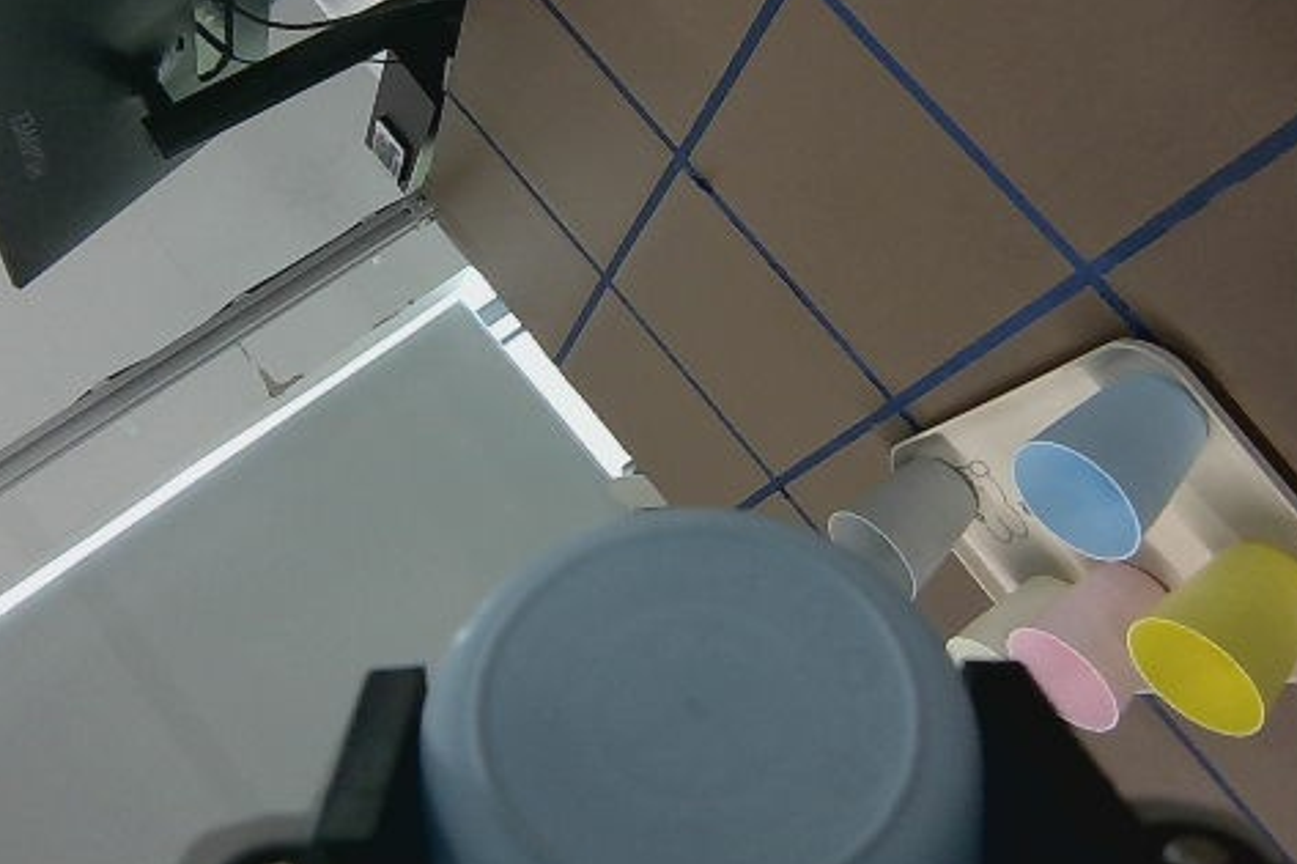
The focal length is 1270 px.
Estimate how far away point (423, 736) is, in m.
0.130
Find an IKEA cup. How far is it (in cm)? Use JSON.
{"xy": [1216, 648], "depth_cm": 64.2}
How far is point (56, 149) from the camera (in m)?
1.086
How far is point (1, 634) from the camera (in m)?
2.207
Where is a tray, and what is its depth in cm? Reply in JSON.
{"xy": [1235, 497], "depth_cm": 69.3}
